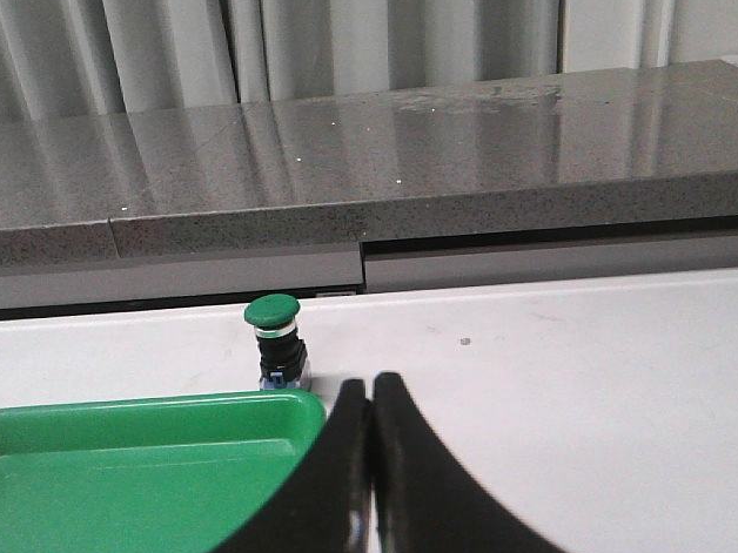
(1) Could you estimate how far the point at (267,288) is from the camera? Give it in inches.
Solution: Approximately 22.4 inches.
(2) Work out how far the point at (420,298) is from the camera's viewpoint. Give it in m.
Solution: Approximately 0.549 meters.
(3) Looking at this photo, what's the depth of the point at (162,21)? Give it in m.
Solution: Approximately 1.105 meters.
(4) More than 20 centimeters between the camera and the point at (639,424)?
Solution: Yes.
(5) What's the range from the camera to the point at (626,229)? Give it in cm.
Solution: Approximately 53.4 centimeters.
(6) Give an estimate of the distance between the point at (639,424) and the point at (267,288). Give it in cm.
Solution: Approximately 34.8 centimeters.
